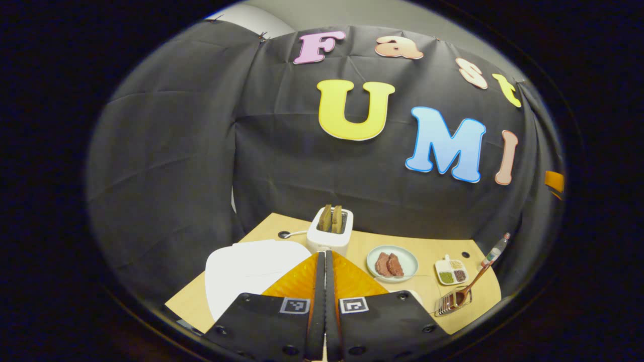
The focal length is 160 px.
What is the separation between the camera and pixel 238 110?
753mm

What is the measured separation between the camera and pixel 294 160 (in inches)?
29.32

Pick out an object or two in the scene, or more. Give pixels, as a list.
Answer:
- white rice cooker [246, 276]

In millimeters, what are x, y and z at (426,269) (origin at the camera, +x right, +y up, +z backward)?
(418, -397, -459)

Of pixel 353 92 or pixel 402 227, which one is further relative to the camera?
pixel 402 227

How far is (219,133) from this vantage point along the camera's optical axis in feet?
2.312

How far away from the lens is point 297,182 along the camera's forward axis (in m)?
0.782

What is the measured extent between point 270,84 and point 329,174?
64.2cm

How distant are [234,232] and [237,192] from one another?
320mm

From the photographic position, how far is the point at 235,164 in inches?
34.11

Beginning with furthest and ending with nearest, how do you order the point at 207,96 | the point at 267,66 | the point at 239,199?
the point at 239,199, the point at 267,66, the point at 207,96

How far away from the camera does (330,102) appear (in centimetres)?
62.5

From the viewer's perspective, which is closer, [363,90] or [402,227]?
[363,90]

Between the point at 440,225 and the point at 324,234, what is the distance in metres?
0.619

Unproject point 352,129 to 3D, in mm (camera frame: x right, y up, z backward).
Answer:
(123, 251, -624)

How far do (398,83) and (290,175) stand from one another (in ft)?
2.337

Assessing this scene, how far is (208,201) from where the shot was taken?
735 mm

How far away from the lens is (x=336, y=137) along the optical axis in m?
0.653
